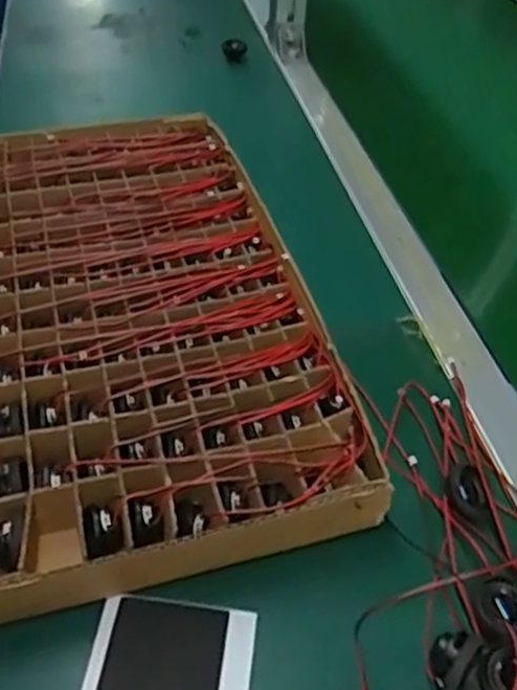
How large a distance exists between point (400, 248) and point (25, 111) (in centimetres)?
50.0

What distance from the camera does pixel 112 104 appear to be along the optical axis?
872 millimetres

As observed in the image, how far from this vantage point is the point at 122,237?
1.880 feet

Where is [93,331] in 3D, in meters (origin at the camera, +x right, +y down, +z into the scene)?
(-0.111, -0.009, 0.492)

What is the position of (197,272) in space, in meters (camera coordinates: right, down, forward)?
(-0.046, -0.054, 0.544)

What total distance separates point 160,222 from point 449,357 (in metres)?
0.250

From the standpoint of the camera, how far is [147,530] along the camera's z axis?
0.410m

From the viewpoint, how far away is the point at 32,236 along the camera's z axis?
22.39 inches

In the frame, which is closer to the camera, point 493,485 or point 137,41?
point 493,485

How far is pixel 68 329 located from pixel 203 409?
116 mm

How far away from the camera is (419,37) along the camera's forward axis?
1.527 metres

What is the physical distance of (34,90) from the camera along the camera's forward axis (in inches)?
33.97

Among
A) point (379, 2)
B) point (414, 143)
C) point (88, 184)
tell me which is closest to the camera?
point (88, 184)

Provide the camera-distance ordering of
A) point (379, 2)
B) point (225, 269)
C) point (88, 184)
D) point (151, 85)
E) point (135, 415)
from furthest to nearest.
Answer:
point (379, 2) → point (151, 85) → point (88, 184) → point (225, 269) → point (135, 415)

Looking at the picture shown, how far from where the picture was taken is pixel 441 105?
66.89 inches

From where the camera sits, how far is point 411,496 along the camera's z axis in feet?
1.526

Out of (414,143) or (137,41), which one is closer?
(137,41)

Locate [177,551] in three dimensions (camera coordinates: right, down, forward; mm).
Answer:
(-42, 106, 390)

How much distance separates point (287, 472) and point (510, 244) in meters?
1.115

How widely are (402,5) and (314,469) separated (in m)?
1.319

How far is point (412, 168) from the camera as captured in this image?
1797 mm

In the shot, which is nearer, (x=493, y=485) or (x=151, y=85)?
(x=493, y=485)

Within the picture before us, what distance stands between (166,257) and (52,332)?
0.363 ft
